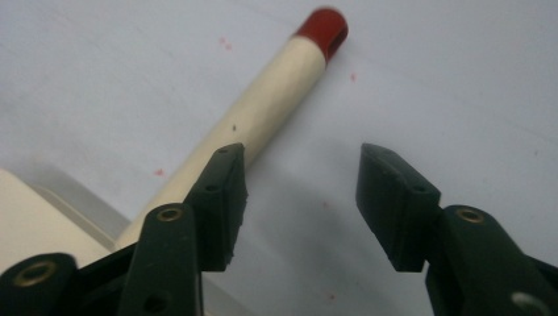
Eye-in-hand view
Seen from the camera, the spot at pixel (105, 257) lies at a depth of 6.4 cm.
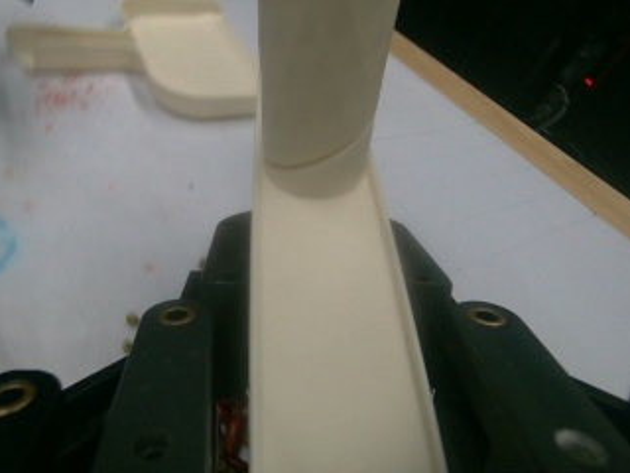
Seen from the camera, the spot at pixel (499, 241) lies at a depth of 28.2 cm.
